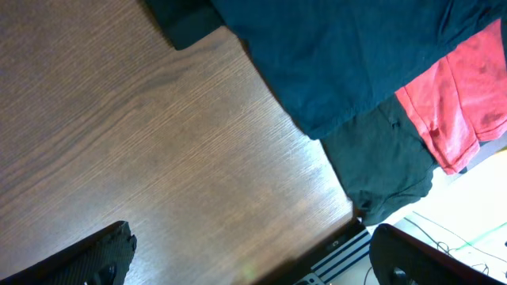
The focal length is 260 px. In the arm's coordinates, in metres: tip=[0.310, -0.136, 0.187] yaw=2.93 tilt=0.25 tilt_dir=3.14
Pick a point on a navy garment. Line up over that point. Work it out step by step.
Navy garment: pixel (341, 51)
Going straight down, the gripper lands at: (207, 107)
Offset right in the picture ~ 0.135 m
Offset up in the picture ~ 0.057 m
Picture right, in the arm's axes = (cos(yaw), sin(yaw)) = (cos(2.93), sin(2.93)) = (-0.978, 0.210)
Picture up, in the arm's axes = (-sin(yaw), cos(yaw)) = (-0.210, -0.978)
Move = offset right * picture right + offset up * picture up = 0.135 * (-0.978, 0.210) + 0.057 * (-0.210, -0.978) = (-0.144, -0.027) m
New position = tip + move = (0.310, -0.136) + (-0.144, -0.027) = (0.166, -0.163) m
Distance to move = sqrt((-0.144)**2 + (-0.027)**2) = 0.147 m
Lined up to begin with (within 0.02 m)? 0.147 >= 0.02, so no
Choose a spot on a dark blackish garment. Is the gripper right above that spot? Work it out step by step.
Dark blackish garment: pixel (384, 165)
Going straight down, the gripper lands at: (207, 107)
Offset right in the picture ~ 0.228 m
Offset up in the picture ~ -0.088 m
Picture right, in the arm's axes = (cos(yaw), sin(yaw)) = (cos(2.93), sin(2.93)) = (-0.978, 0.210)
Picture up, in the arm's axes = (-sin(yaw), cos(yaw)) = (-0.210, -0.978)
Move = offset right * picture right + offset up * picture up = 0.228 * (-0.978, 0.210) + (-0.088) * (-0.210, -0.978) = (-0.205, 0.134) m
New position = tip + move = (0.310, -0.136) + (-0.205, 0.134) = (0.105, -0.002) m
Distance to move = sqrt((-0.205)**2 + 0.134**2) = 0.245 m
Lined up (within 0.02 m)? 0.245 >= 0.02, so no
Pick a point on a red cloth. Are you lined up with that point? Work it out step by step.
Red cloth: pixel (453, 99)
Going straight down, the gripper lands at: (207, 107)
Offset right in the picture ~ 0.299 m
Offset up in the picture ~ 0.000 m
Picture right, in the arm's axes = (cos(yaw), sin(yaw)) = (cos(2.93), sin(2.93)) = (-0.978, 0.210)
Picture up, in the arm's axes = (-sin(yaw), cos(yaw)) = (-0.210, -0.978)
Move = offset right * picture right + offset up * picture up = 0.299 * (-0.978, 0.210) + 0.000 * (-0.210, -0.978) = (-0.292, 0.063) m
New position = tip + move = (0.310, -0.136) + (-0.292, 0.063) = (0.018, -0.073) m
Distance to move = sqrt((-0.292)**2 + 0.063**2) = 0.299 m
Lined up (within 0.02 m)? 0.299 >= 0.02, so no
